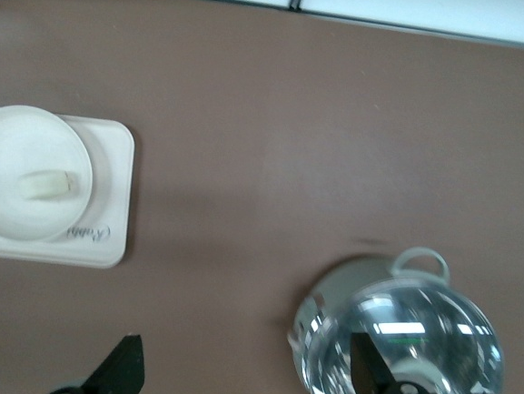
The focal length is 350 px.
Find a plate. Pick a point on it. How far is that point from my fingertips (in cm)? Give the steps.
Where the fingertips would meet: at (247, 339), depth ≈ 16.4 cm
Plate: at (23, 139), depth ≈ 53.2 cm
Forward = object depth - fingertip depth = 53.2 - 16.4 = 36.8 cm
Right of the fingertips ≈ -36.7 cm
Down from the fingertips ≈ -17.0 cm
Straight-line distance = sqrt(forward^2 + right^2 + down^2) = sqrt(36.8^2 + (-36.7)^2 + (-17.0)^2) = 54.7 cm
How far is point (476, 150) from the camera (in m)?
0.553
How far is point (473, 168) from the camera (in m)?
0.555
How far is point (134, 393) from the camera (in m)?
0.140
